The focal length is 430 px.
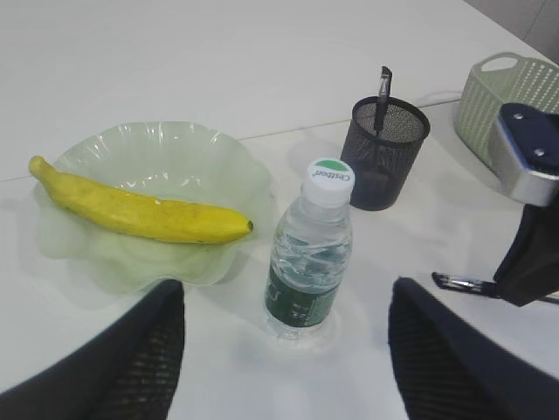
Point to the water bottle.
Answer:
(309, 254)

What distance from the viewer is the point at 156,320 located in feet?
0.314

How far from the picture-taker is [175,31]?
0.751 m

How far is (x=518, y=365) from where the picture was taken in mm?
77

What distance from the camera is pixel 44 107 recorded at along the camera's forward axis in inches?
22.24

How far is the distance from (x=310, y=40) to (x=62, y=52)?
16.28 inches

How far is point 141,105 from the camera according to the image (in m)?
0.595

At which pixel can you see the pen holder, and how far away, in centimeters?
(389,152), 44.1 centimeters

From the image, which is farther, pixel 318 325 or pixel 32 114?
pixel 32 114

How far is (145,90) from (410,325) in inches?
23.33

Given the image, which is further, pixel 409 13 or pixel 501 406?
pixel 409 13

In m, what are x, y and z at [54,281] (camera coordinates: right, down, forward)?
(-0.206, 0.078, 0.394)

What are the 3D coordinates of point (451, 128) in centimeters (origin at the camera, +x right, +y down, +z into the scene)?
(25.6, -10.2, 65.0)

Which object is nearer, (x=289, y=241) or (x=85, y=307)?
(x=289, y=241)

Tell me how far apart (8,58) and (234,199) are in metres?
0.437

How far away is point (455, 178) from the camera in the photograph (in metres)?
0.568

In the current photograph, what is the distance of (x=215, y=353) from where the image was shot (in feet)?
1.200

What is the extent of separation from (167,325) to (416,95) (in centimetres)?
67.6

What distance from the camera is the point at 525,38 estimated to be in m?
1.678
